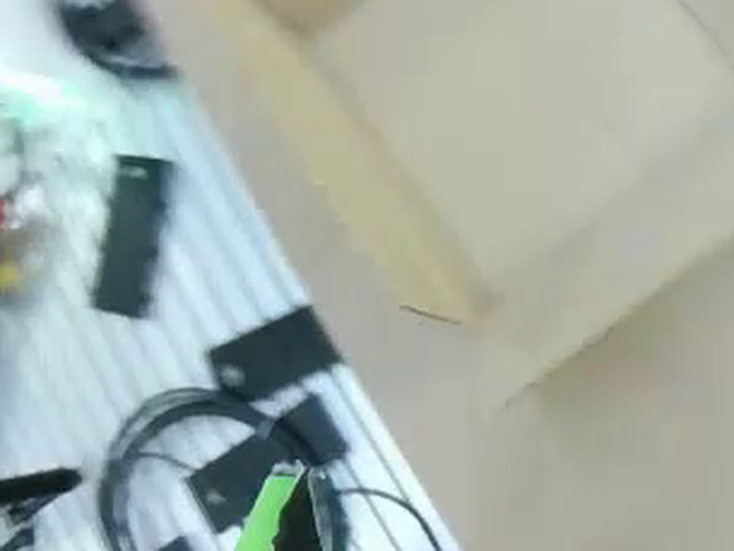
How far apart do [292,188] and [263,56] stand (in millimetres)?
163

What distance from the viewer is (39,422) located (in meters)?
0.845

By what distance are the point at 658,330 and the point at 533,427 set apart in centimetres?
9.9

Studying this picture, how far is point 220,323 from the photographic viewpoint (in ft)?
2.568

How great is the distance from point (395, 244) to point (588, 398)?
0.613 ft

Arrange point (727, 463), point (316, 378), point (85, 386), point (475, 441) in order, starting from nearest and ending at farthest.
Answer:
point (727, 463) → point (475, 441) → point (316, 378) → point (85, 386)

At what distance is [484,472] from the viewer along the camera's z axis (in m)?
0.543

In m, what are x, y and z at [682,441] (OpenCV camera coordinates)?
(0.190, 0.103, 0.502)

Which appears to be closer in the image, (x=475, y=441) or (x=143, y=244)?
(x=475, y=441)

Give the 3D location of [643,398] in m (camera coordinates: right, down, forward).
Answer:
(0.168, 0.076, 0.513)

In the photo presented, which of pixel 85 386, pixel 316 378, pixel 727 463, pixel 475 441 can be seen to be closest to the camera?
pixel 727 463

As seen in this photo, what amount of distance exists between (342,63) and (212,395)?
1.036 ft

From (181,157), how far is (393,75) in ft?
0.986

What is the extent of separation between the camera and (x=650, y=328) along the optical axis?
51.4 cm

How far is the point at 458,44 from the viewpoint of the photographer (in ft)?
1.874

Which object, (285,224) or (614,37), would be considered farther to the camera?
(285,224)

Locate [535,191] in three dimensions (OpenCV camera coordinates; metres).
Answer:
(0.107, -0.054, 0.546)

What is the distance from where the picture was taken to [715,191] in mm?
389

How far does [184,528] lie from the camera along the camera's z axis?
2.544 feet

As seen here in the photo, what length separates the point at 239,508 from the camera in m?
0.747

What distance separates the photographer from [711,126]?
51.1 centimetres

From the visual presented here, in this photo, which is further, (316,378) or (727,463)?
(316,378)

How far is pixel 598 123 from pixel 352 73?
0.571 feet
